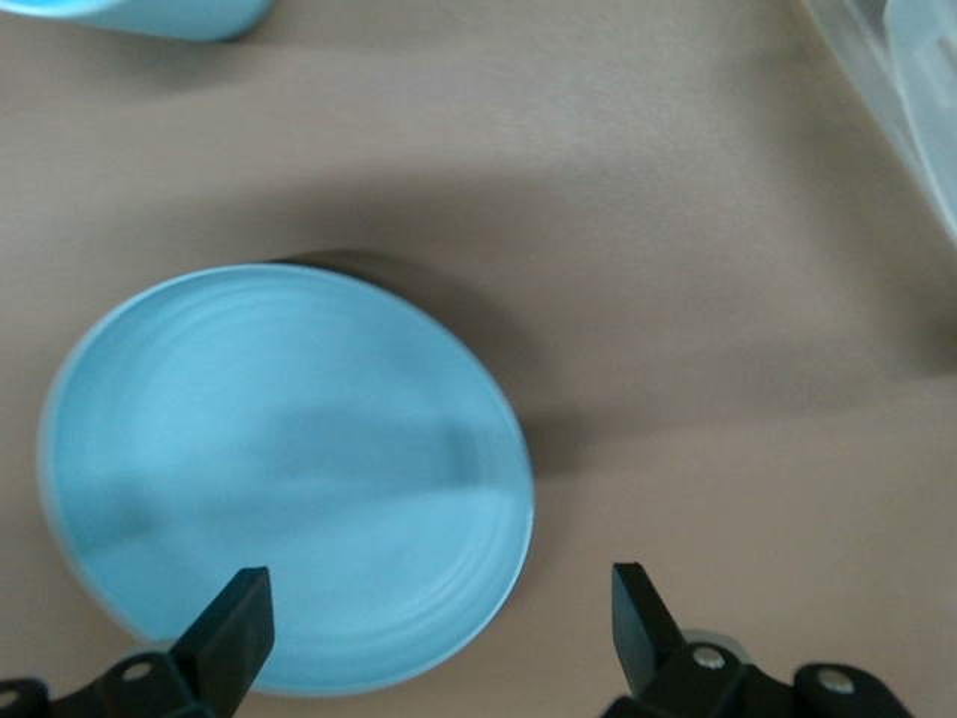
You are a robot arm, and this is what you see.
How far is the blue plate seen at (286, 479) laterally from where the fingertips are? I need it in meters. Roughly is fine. 0.08 meters left
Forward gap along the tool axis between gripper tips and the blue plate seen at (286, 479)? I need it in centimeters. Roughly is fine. 10 centimeters
